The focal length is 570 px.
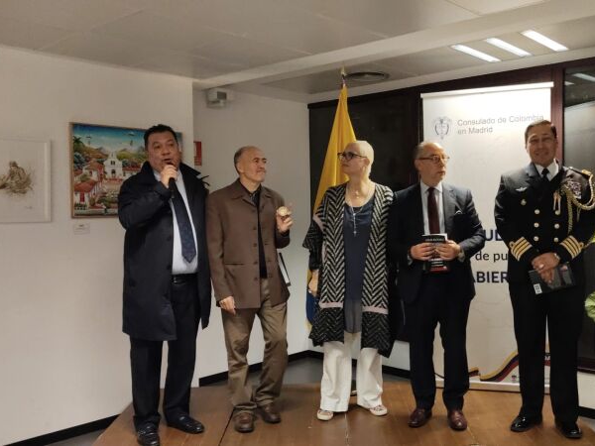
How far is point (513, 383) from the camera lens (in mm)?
4101

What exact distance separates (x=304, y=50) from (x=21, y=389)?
2912 mm

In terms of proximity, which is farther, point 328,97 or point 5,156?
point 328,97

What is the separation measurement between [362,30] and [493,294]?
211 cm

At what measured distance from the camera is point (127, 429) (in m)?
3.42

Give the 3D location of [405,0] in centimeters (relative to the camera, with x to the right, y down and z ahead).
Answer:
(55, -113, 291)

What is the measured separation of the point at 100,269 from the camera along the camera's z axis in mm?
4156

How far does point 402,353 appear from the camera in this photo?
17.5 feet

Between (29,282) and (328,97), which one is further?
(328,97)

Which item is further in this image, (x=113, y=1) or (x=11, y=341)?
(x=11, y=341)

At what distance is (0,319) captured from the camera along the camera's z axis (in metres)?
3.68

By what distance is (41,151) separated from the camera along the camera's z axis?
3818 millimetres

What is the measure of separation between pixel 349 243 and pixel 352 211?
0.19m

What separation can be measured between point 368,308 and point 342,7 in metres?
1.67

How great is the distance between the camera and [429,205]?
330 cm

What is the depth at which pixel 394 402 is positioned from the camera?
3.76 meters

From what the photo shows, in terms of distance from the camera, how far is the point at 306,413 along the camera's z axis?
3593mm

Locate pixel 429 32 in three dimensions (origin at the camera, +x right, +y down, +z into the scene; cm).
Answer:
(86, -125, 375)

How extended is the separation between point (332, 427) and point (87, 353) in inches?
73.1

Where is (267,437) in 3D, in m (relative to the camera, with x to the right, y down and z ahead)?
(-0.17, 1.22, 3.26)

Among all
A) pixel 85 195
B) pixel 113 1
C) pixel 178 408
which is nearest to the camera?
pixel 113 1

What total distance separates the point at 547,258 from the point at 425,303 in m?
0.69

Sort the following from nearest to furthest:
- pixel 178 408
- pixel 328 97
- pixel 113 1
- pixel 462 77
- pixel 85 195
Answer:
pixel 113 1, pixel 178 408, pixel 85 195, pixel 462 77, pixel 328 97
